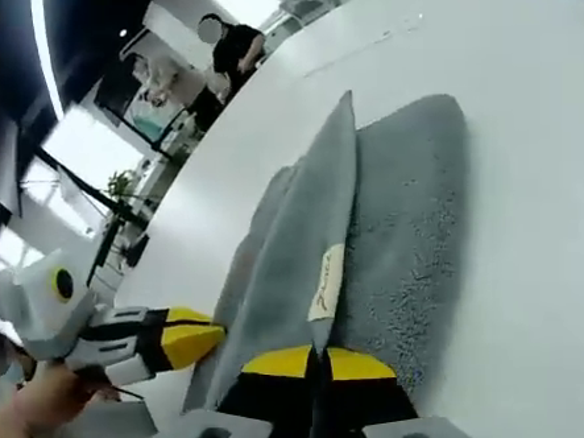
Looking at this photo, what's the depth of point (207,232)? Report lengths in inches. 14.2 in
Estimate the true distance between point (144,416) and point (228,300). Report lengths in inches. 8.6 in
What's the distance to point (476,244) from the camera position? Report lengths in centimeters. 11.2 cm
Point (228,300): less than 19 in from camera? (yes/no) Yes
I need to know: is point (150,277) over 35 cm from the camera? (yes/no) Yes
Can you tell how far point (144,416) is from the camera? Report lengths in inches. 9.1 in
